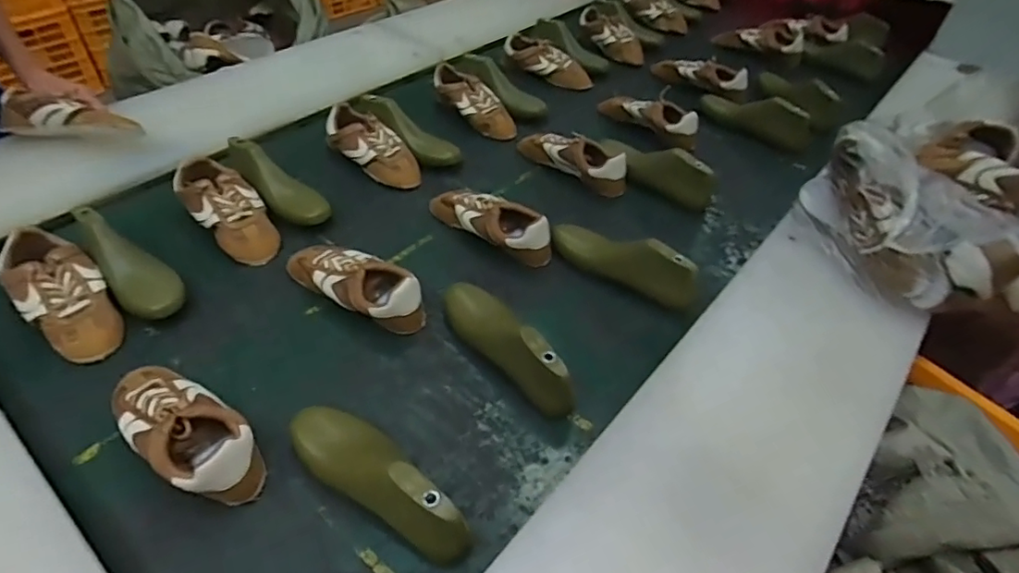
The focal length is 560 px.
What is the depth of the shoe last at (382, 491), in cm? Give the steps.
Opposite edges: (294, 416), (471, 544)
Real size parallel to the image plane ≈ 23.1 cm
Size in the image = √((471 − 294)² + (544 − 416)²) = 218 px
Depth = focal length × real size / size in the image = 560 × 23.1 / 218 = 59.3 cm
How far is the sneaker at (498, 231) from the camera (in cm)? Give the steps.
Opposite edges: (432, 198), (551, 259)
Real size parallel to the image plane ≈ 21.4 cm
Size in the image = √((551 − 432)² + (259 − 198)²) = 134 px
Depth = focal length × real size / size in the image = 560 × 21.4 / 134 = 89.4 cm
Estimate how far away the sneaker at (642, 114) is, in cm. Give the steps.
Opposite edges: (599, 103), (694, 149)
Real size parallel to the image plane ≈ 22.2 cm
Size in the image = √((694 − 599)² + (149 − 103)²) = 106 px
Depth = focal length × real size / size in the image = 560 × 22.2 / 106 = 117.3 cm
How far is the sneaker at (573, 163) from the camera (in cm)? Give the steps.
Opposite edges: (521, 138), (625, 190)
Real size parallel to the image plane ≈ 21.8 cm
Size in the image = √((625 − 521)² + (190 − 138)²) = 116 px
Depth = focal length × real size / size in the image = 560 × 21.8 / 116 = 105.2 cm
